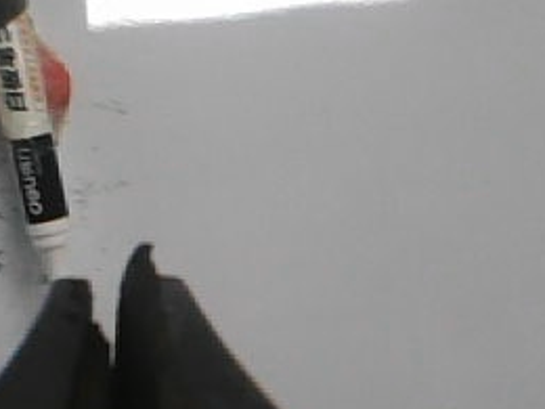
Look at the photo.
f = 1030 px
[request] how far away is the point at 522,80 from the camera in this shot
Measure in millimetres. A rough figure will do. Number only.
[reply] 385
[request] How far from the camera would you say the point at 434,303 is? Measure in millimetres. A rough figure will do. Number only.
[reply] 389
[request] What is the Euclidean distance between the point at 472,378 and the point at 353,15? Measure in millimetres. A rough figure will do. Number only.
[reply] 139
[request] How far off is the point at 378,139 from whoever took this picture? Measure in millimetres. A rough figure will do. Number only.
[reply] 375
